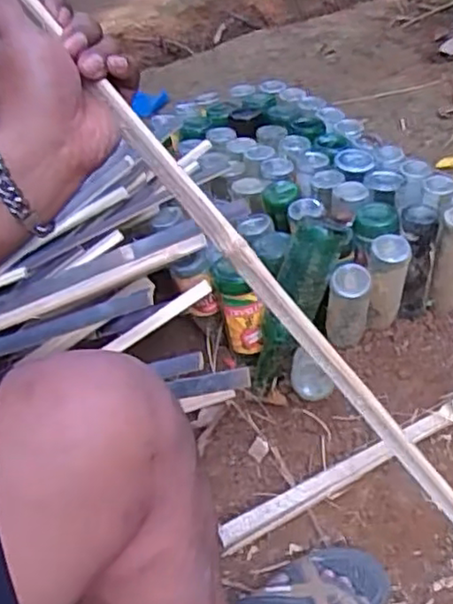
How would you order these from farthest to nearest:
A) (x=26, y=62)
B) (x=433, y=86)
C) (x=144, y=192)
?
(x=433, y=86)
(x=144, y=192)
(x=26, y=62)

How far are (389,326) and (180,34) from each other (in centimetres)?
181.7

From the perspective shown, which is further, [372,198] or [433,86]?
[433,86]

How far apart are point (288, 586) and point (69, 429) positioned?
0.450m

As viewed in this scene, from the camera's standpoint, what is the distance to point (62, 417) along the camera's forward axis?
1.419 feet

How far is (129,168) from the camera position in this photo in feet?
3.324

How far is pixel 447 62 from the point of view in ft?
6.151

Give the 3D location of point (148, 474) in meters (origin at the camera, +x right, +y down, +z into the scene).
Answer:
(-0.055, 0.121, 0.469)

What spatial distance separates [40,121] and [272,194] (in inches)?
27.57

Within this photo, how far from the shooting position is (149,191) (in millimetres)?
1035

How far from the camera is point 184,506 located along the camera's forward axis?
51.4 cm

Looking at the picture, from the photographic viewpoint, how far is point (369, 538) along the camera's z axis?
32.86 inches

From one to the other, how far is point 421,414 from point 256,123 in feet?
2.102

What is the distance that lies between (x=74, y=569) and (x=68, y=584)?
1.2 cm

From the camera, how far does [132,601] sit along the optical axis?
501mm

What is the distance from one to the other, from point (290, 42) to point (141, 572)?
1895mm

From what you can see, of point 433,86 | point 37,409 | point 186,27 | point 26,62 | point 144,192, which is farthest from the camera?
point 186,27

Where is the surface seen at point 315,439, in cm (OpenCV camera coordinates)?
(12.8, 19.6, 93.9)

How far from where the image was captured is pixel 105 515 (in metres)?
0.447

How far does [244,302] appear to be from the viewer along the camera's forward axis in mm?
943

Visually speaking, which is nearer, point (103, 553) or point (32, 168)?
point (32, 168)

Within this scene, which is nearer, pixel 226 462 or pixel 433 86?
pixel 226 462

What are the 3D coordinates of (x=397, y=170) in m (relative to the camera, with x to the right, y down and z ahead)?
(0.289, -0.223, 1.085)
